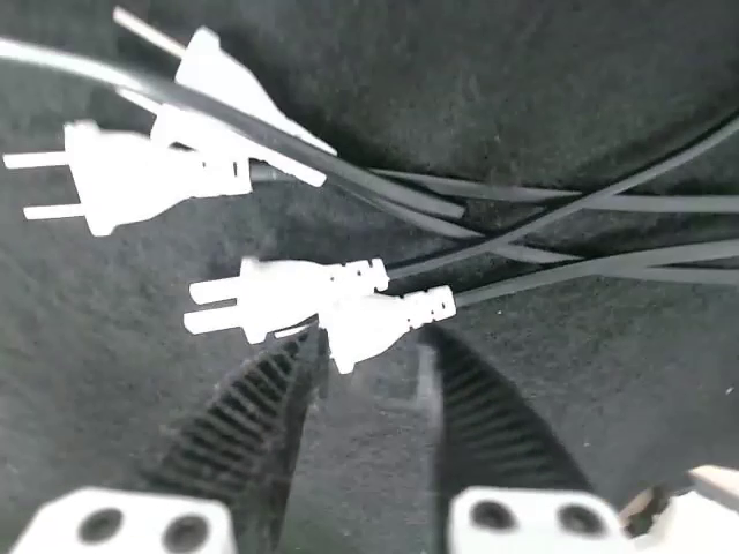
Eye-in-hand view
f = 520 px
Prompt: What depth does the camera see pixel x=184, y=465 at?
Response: 0.086 m

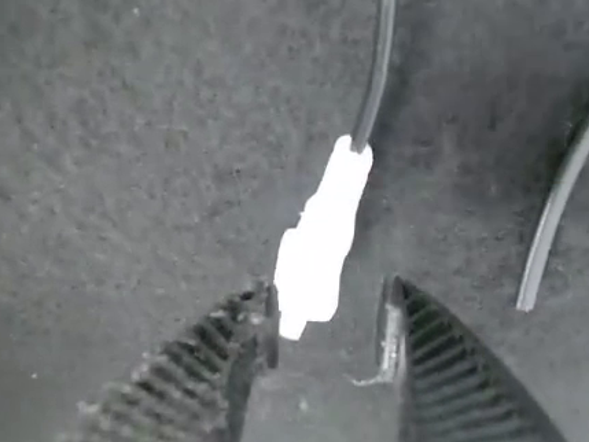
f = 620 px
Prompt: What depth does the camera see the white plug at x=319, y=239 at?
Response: 0.141 m

